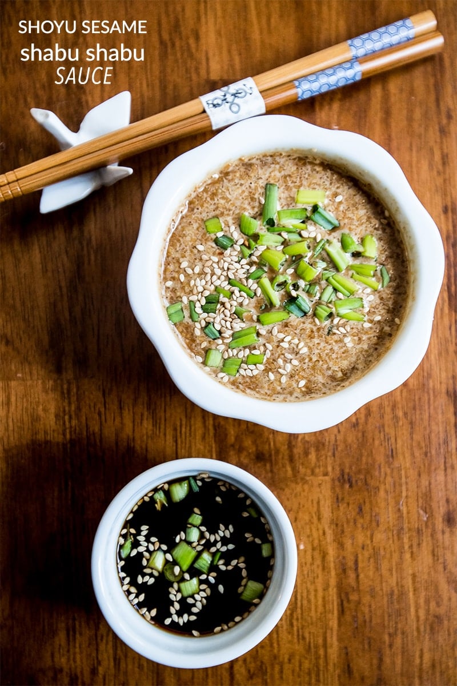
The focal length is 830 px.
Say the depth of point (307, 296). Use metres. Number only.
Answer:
0.286
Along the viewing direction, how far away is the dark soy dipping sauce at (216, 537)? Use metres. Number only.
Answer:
0.302
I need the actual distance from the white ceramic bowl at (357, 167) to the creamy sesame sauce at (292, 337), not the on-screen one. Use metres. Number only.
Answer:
0.062
